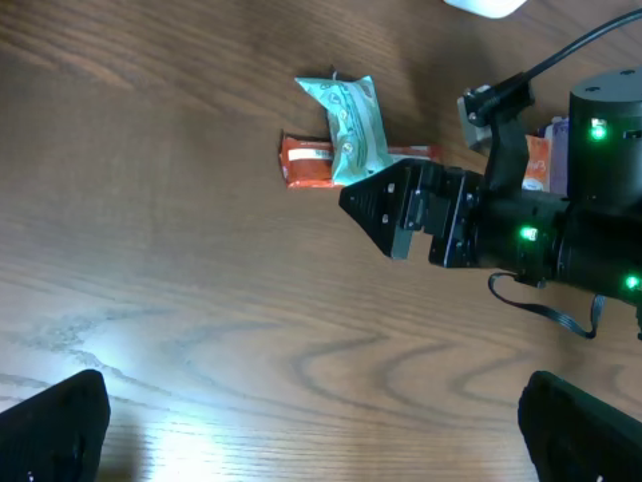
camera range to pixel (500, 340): 19.9 inches
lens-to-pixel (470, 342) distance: 19.3 inches
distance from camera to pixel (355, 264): 17.4 inches
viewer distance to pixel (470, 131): 12.2 inches
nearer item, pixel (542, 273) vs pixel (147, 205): pixel (542, 273)
